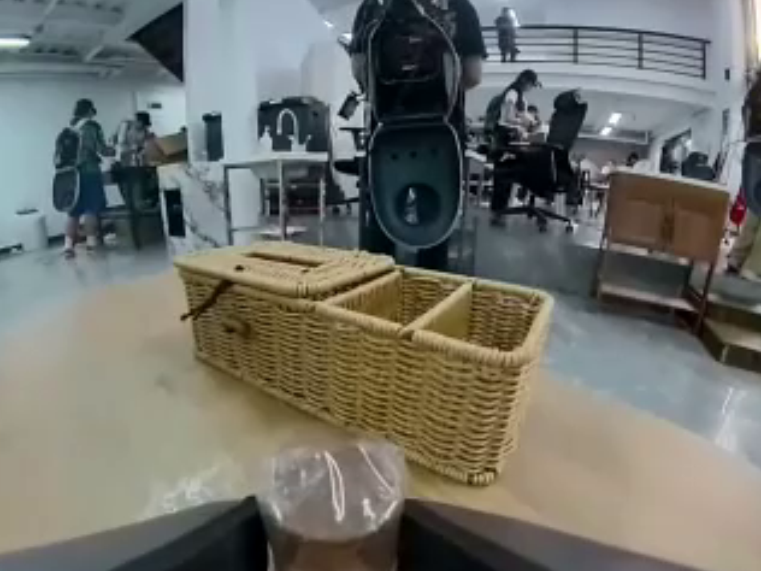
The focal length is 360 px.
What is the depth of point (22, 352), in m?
0.386
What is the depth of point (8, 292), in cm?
236.4
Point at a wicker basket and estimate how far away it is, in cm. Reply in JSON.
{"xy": [364, 331], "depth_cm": 22.5}
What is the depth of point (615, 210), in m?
1.609
